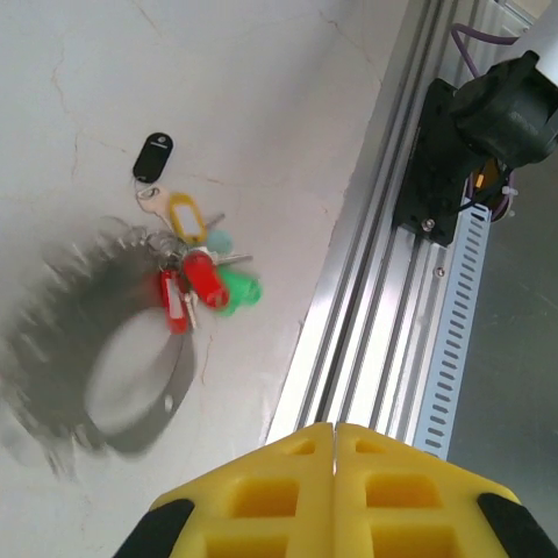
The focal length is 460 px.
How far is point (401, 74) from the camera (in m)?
0.521
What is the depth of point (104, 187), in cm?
36.0
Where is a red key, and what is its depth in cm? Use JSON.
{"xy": [200, 270], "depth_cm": 36.1}
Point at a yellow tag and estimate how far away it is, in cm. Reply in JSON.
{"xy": [186, 220], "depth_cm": 37.6}
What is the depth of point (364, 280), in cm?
43.8
